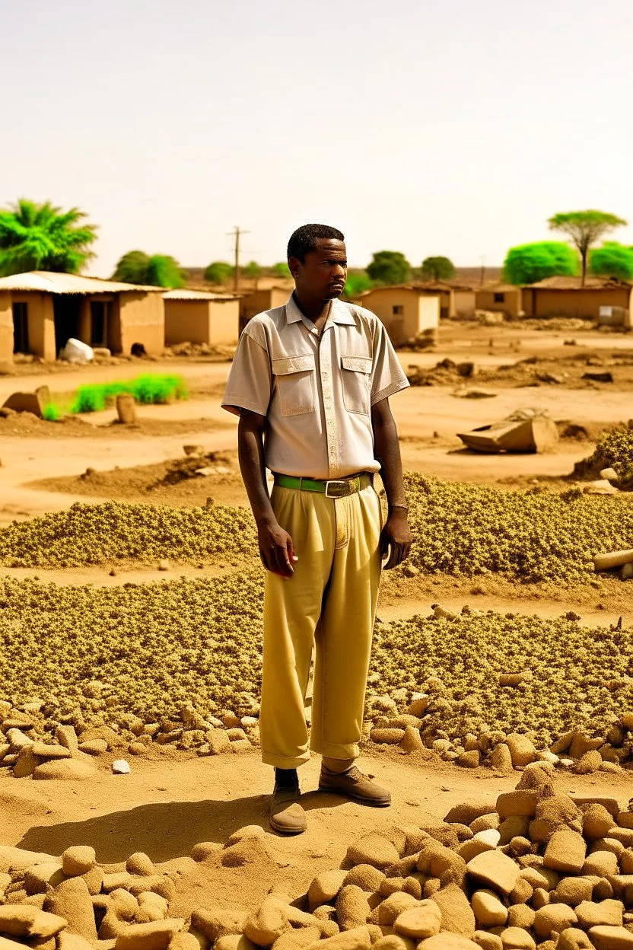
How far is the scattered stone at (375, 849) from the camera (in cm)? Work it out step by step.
Endpoints: (346, 850), (400, 855)
Real span ≈ 14.5 cm
Span in pixels = √((400 − 346)² + (855 − 850)²) = 54 px
Focal length ≈ 1050 px
Depth = focal length × real span ÷ span in pixels = 1050 × 14.5 ÷ 54 = 281.9 cm
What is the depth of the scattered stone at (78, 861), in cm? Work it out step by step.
Endpoints: (61, 861), (96, 861)
Real span ≈ 9.2 cm
Span in pixels = 96 − 61 = 35 px
Depth = focal length × real span ÷ span in pixels = 1050 × 9.2 ÷ 35 = 276.0 cm
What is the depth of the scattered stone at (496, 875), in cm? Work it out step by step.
Endpoints: (467, 863), (515, 885)
Real span ≈ 13.1 cm
Span in pixels = √((515 − 467)² + (885 − 863)²) = 53 px
Depth = focal length × real span ÷ span in pixels = 1050 × 13.1 ÷ 53 = 259.5 cm
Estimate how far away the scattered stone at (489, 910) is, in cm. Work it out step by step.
Endpoints: (488, 889), (488, 927)
Real span ≈ 9.0 cm
Span in pixels = 927 − 889 = 38 px
Depth = focal length × real span ÷ span in pixels = 1050 × 9.0 ÷ 38 = 248.7 cm
